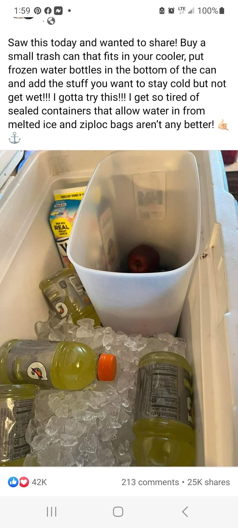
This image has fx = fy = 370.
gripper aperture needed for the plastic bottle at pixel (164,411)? 6.5 cm
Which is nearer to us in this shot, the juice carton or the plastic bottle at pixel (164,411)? The plastic bottle
